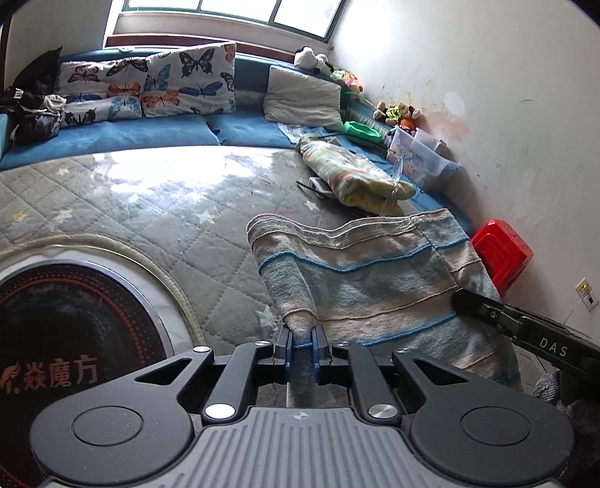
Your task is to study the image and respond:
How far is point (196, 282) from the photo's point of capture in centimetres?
24.1

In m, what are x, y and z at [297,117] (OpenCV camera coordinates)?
(-0.033, -0.964, 1.656)

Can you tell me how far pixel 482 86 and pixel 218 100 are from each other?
166.2cm

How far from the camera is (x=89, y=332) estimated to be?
171 mm

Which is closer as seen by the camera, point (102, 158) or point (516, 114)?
point (102, 158)

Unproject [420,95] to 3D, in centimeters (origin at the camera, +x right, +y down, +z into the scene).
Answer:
(85.0, -121.7, 161.8)

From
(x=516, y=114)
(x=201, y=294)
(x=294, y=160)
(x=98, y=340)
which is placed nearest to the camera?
(x=98, y=340)

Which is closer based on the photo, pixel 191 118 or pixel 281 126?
pixel 191 118

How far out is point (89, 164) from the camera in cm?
29.7

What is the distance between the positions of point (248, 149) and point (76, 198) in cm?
30.3

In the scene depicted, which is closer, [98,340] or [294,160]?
[98,340]

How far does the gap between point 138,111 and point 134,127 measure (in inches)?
7.33

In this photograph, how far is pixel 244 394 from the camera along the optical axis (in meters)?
0.068

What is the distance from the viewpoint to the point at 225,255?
27.5 centimetres

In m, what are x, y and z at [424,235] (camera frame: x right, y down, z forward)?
(0.103, -0.024, 0.221)

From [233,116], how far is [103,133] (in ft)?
2.566

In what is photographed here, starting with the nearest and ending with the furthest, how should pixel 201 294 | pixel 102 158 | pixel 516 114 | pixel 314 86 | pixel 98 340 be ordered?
pixel 98 340
pixel 201 294
pixel 102 158
pixel 516 114
pixel 314 86

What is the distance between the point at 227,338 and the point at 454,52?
2145mm

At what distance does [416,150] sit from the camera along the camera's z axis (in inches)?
58.31

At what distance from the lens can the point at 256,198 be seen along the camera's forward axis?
1.191ft

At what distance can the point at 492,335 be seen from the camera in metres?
0.169

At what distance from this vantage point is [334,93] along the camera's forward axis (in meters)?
1.772

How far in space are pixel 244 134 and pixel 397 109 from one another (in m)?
1.156
